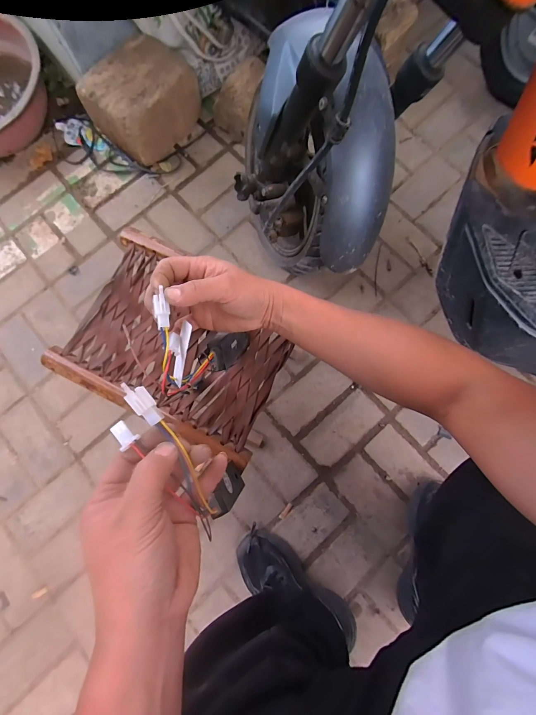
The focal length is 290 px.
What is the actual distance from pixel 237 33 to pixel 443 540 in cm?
117.8

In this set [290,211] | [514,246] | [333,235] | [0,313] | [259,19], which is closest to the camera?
[514,246]

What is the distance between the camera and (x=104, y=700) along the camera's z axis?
0.510ft

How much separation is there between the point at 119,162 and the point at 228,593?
108.0cm

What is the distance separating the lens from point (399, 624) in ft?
1.904

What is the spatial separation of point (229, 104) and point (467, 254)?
69.6 centimetres

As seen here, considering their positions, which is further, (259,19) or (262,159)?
(259,19)

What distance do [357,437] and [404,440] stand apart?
0.102 meters

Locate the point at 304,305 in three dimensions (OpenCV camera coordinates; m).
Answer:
(0.038, -0.055, 0.310)

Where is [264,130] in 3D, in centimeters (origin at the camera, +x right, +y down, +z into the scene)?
(-0.5, -32.9, 42.6)

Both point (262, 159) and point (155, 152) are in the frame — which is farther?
point (155, 152)

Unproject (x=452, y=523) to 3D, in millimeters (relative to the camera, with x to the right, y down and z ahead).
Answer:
(207, 187, 330)

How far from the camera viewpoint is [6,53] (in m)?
0.804

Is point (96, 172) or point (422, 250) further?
point (96, 172)

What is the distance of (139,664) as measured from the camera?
0.530 feet

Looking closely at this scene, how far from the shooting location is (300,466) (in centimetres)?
64.8

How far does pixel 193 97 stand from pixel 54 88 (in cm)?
45.0

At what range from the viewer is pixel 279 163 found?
0.465 m

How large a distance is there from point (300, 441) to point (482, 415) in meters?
0.432

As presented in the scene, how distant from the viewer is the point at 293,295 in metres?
0.310

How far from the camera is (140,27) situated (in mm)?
720

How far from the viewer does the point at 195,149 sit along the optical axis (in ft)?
2.629

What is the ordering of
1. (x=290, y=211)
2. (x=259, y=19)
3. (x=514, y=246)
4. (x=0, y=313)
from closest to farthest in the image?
1. (x=514, y=246)
2. (x=290, y=211)
3. (x=259, y=19)
4. (x=0, y=313)
